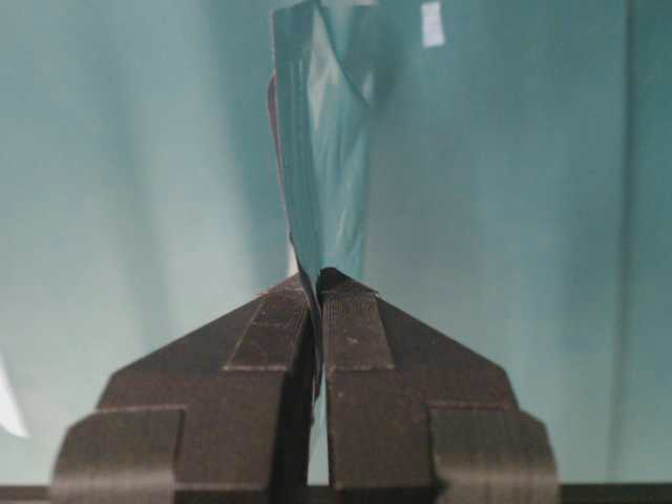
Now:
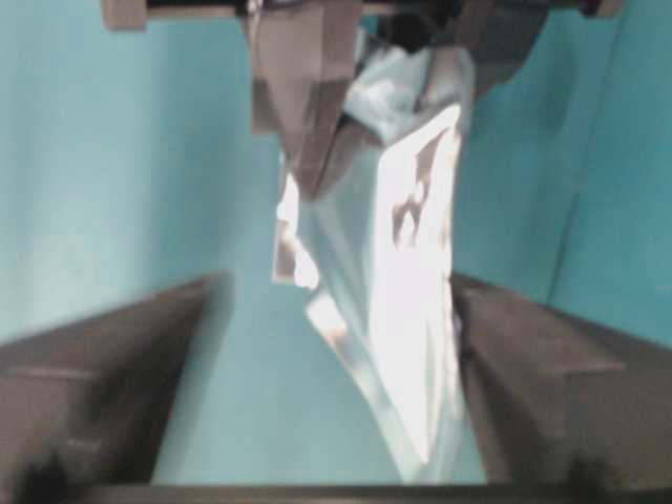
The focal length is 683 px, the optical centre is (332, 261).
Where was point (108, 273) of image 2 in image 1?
[206, 195]
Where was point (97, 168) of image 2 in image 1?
[175, 104]
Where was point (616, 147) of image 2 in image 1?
out of view
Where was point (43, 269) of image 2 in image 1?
[153, 201]
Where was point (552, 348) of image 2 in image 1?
on the gripper
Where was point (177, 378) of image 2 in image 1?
on the gripper
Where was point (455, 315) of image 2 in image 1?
moved
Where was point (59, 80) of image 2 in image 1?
[127, 34]
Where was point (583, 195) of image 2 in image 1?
[639, 24]
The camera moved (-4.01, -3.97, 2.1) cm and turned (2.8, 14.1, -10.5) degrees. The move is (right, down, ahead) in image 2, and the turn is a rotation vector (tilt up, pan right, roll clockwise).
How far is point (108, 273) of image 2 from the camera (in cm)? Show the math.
In image 1: (206, 195)
Lens distortion: small
Corrected for the turn = (206, 195) rotated by (-2.8, -14.1, 10.5) degrees = (35, 185)
Disparity in y = 185 − 273 = -88 px
Pixels from centre = 185 − 261 = -76 px
Depth = (focal length × move down − pixels from centre × move ahead) ÷ disparity = (683 × (-3.97) − (-76) × 2.1) ÷ (-88) = (-2711.51 − (-159.6)) ÷ (-88) = -2551.91 ÷ (-88) = 29.0 cm
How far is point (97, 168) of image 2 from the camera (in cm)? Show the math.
In image 1: (175, 104)
Lens distortion: small
Corrected for the turn = (175, 104) rotated by (-2.8, -14.1, 10.5) degrees = (20, 83)
Disparity in y = 83 − 168 = -85 px
Pixels from centre = 83 − 261 = -178 px
Depth = (focal length × move down − pixels from centre × move ahead) ÷ disparity = (683 × (-3.97) − (-178) × 2.1) ÷ (-85) = (-2711.51 − (-373.8)) ÷ (-85) = -2337.71 ÷ (-85) = 27.5 cm
